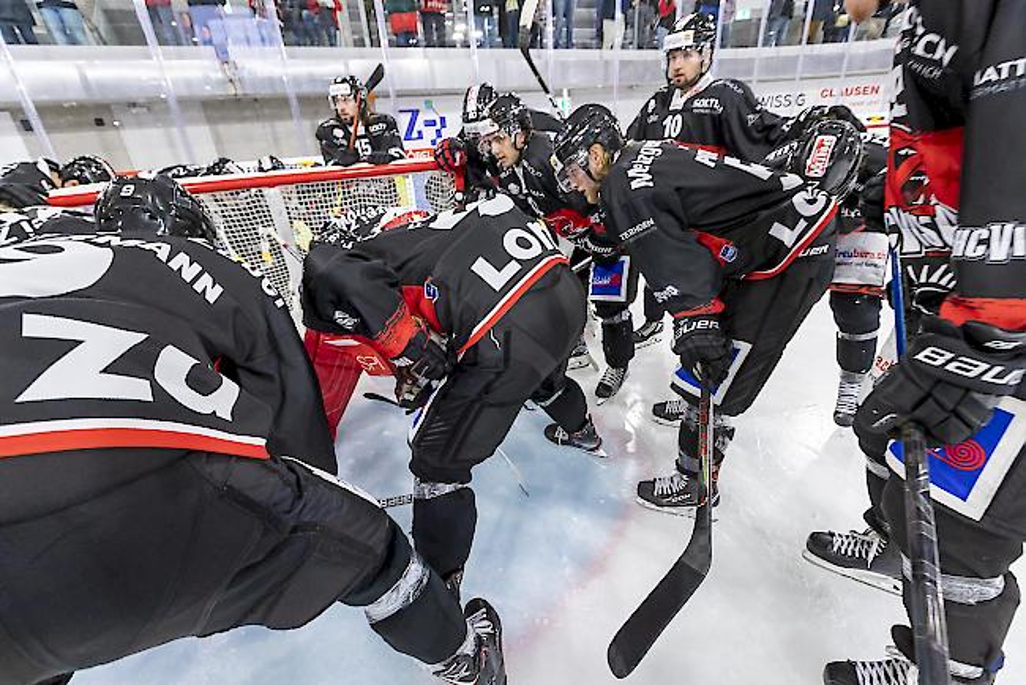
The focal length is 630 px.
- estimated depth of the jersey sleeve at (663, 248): 1.70 m
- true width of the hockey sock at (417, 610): 0.17 m
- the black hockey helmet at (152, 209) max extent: 0.26 m
